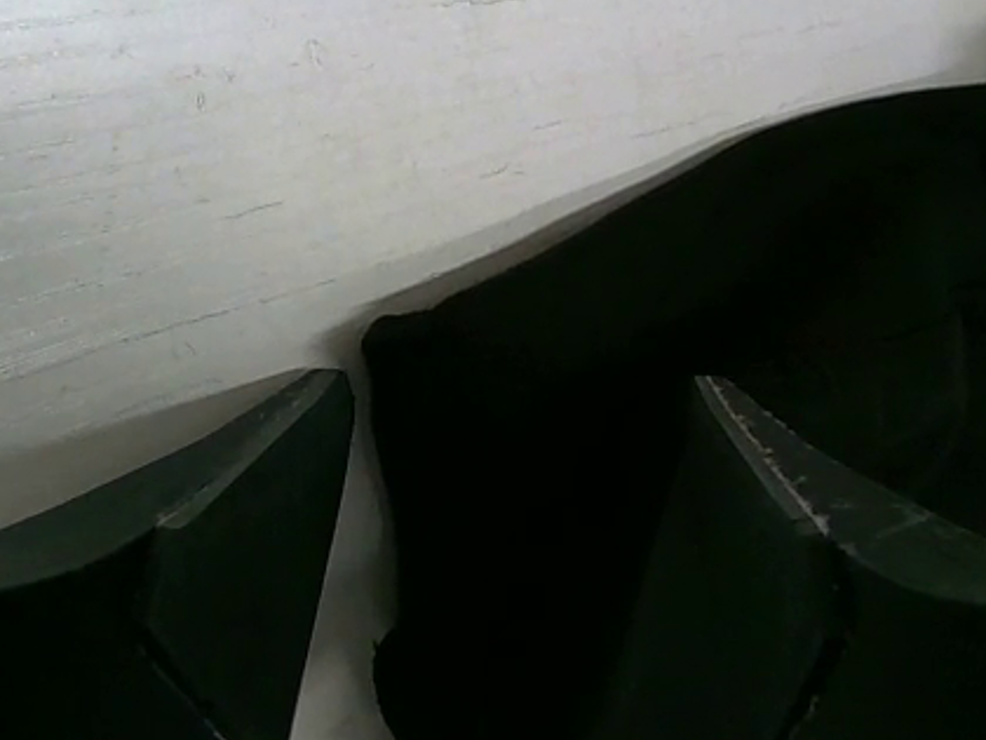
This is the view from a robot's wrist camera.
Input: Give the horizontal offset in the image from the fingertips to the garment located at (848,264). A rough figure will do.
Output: right 8 cm
